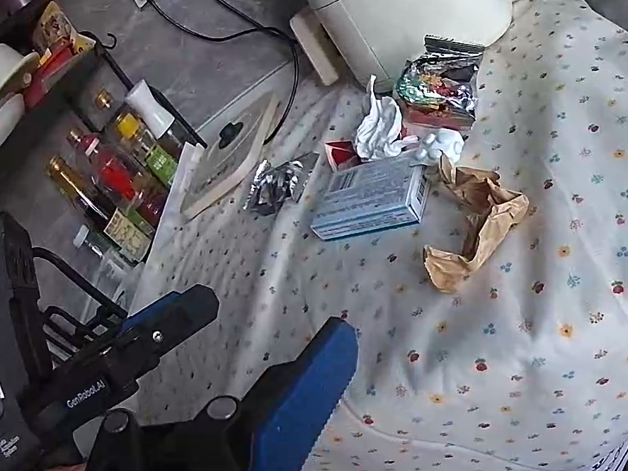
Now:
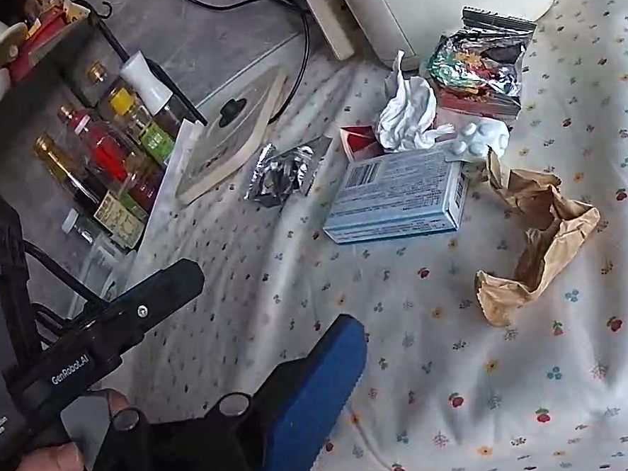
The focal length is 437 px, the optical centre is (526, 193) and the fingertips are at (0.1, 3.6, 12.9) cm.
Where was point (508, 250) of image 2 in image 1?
[459, 236]
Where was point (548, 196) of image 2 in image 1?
[486, 187]
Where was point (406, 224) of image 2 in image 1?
[377, 218]
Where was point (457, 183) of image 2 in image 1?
[418, 184]
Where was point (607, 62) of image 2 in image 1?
[546, 76]
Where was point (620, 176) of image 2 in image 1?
[548, 169]
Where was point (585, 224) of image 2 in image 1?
[513, 208]
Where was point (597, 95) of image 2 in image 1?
[536, 104]
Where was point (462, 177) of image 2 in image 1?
[424, 179]
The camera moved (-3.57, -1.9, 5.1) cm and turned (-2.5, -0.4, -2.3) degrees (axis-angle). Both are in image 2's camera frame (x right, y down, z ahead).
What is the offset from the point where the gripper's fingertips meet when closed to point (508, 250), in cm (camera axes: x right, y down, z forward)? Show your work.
Match in image 1: (459, 236)
Lens distortion: small
With the camera's turn undone = (459, 236) rotated by (2.5, 0.4, 2.3) degrees = (461, 214)
Shift in x = 461 − 508 = -47 px
Pixels from centre = 461 − 526 = -65 px
Depth = (focal length × move right − pixels from centre × move ahead) ÷ shift = (437 × (-3.57) − (-65) × 5.1) ÷ (-47) = (-1560.09 − (-331.5)) ÷ (-47) = -1228.59 ÷ (-47) = 26.1 cm
Right of the camera = (x − centre x) × depth ÷ focal length = (508 − 526) × 26.1 ÷ 437 = -1.1 cm
Down from the camera = (y − centre y) × depth ÷ focal length = (250 − 193) × 26.1 ÷ 437 = 3.4 cm
From the fingertips = (right, down, depth) − fingertips = (-1.1, 3.4, 26.1) − (0.1, 3.6, 12.9) = (-1.2, -0.2, 13.2) cm
Would closing now pinch that exact spot? no
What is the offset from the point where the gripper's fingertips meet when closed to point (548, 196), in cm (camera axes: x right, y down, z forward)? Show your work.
Match in image 1: (486, 187)
Lens distortion: small
With the camera's turn undone = (486, 187) rotated by (2.5, 0.4, 2.3) degrees = (490, 166)
Shift in x = 490 − 548 = -58 px
Pixels from centre = 490 − 526 = -36 px
Depth = (focal length × move right − pixels from centre × move ahead) ÷ shift = (437 × (-3.57) − (-36) × 5.1) ÷ (-58) = (-1560.09 − (-183.6)) ÷ (-58) = -1376.49 ÷ (-58) = 23.7 cm
Right of the camera = (x − centre x) × depth ÷ focal length = (548 − 526) × 23.7 ÷ 437 = 1.2 cm
Down from the camera = (y − centre y) × depth ÷ focal length = (196 − 193) × 23.7 ÷ 437 = 0.2 cm
From the fingertips = (right, down, depth) − fingertips = (1.2, 0.2, 23.7) − (0.1, 3.6, 12.9) = (1.1, -3.4, 10.8) cm
Would closing now pinch that exact spot? no
